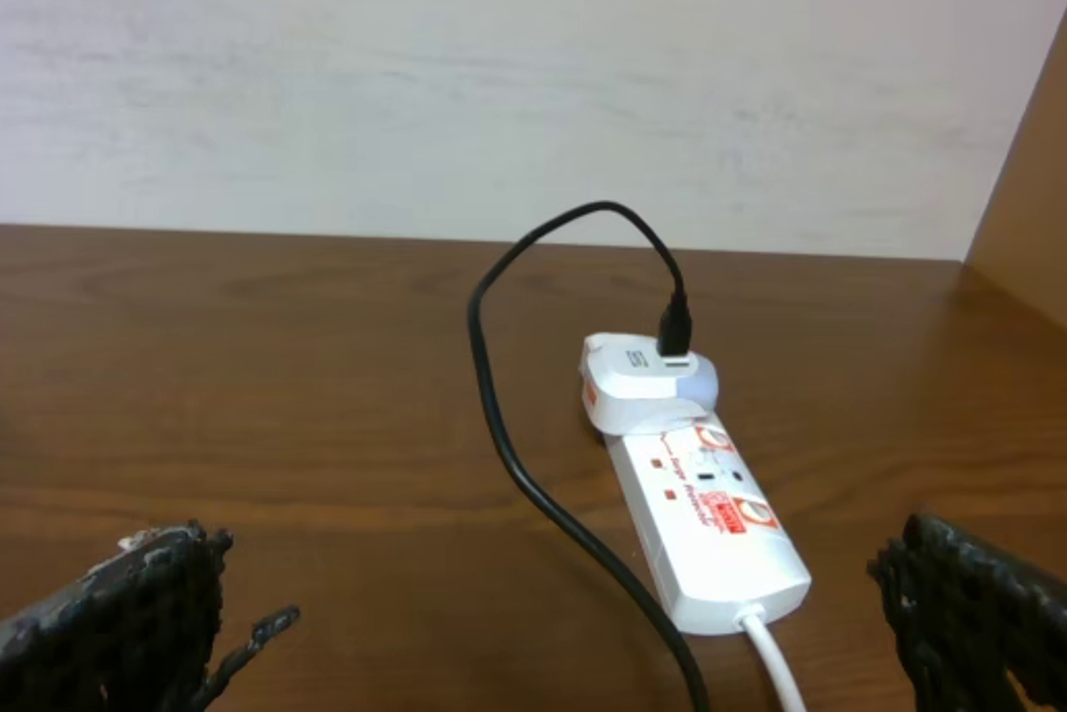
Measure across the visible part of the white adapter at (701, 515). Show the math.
Actual size: about 15.6 cm
Edges: (617, 335), (748, 615)
Size in the image = sqrt((748 - 617)^2 + (615 - 335)^2) = 309 px
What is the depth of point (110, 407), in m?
0.375
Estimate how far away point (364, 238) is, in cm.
60.9
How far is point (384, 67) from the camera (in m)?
0.537
